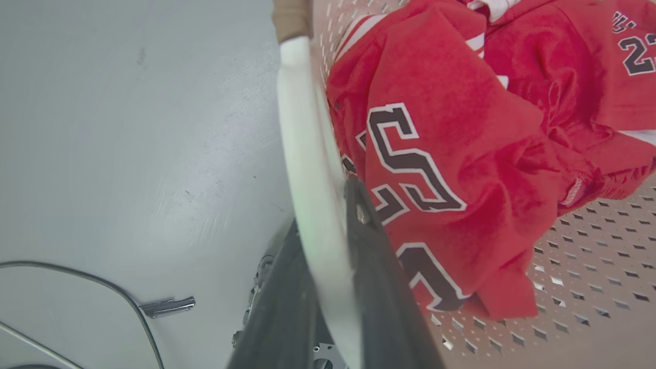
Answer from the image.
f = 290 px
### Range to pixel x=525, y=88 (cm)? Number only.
19.9

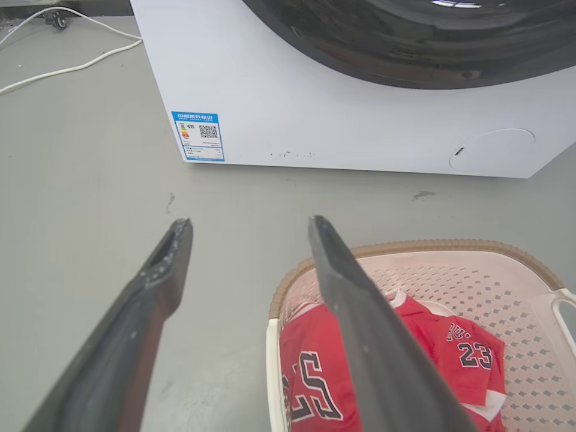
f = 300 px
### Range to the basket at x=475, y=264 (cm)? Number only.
34.8

